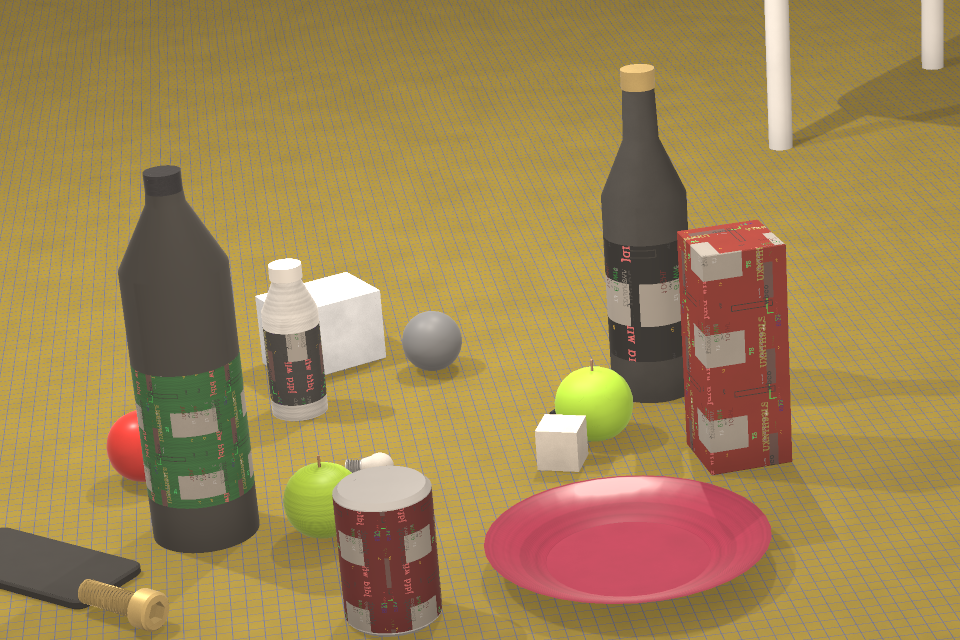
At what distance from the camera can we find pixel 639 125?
210.7 cm

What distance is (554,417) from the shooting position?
207.1cm

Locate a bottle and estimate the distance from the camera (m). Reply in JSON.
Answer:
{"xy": [643, 249], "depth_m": 2.124}

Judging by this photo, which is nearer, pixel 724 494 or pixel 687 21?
pixel 724 494

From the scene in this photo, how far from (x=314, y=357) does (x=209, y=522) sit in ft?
0.913

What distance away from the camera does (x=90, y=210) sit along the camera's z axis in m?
2.832

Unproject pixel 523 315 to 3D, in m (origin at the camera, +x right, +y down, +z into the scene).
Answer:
(0.043, -0.004, 2.407)

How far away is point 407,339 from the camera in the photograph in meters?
2.265

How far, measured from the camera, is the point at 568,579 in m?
1.859

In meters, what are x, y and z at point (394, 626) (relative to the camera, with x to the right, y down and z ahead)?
(-0.064, 0.228, 1.794)

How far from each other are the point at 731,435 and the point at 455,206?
2.626ft

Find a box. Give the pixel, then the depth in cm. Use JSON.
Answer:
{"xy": [735, 346], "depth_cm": 198.8}

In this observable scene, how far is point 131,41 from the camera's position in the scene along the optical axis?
3588 mm

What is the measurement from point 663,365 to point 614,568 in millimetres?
337

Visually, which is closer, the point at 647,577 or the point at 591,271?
the point at 647,577

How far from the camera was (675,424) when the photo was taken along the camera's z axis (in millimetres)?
2129

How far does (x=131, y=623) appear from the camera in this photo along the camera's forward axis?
183.3 centimetres

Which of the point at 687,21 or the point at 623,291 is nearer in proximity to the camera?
the point at 623,291

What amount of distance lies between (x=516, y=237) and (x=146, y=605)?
911 mm
